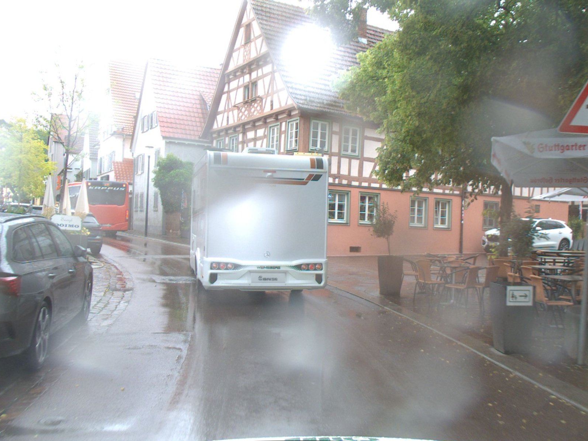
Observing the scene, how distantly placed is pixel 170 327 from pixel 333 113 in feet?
52.3

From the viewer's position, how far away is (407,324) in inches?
343

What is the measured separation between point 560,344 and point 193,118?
34.3 meters

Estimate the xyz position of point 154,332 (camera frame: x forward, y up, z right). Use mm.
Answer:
(7737, -1387, -1812)

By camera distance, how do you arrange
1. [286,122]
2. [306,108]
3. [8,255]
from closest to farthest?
[8,255], [306,108], [286,122]

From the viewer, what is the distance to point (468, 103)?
11310 mm

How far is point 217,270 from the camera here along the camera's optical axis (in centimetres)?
998

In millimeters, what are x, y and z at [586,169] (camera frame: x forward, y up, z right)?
(10977, 908, 5448)

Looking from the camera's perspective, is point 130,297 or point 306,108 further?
point 306,108

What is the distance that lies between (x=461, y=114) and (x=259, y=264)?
548 cm

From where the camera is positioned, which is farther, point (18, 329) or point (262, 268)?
point (262, 268)

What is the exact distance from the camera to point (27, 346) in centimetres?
501

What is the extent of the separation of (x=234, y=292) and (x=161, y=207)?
92.8 ft

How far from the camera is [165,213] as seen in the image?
122 feet

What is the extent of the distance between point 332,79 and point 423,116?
524 cm

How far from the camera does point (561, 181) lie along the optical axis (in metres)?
11.3

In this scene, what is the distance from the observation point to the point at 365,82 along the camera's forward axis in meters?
15.7

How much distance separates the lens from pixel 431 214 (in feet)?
85.6

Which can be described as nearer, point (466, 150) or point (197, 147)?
point (466, 150)

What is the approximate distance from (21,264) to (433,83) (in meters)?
8.19

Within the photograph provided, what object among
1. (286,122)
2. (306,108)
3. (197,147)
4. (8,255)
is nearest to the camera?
(8,255)

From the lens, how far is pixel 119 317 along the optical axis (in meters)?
8.93

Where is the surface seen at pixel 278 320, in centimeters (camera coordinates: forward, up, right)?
(1008, -162, -26)
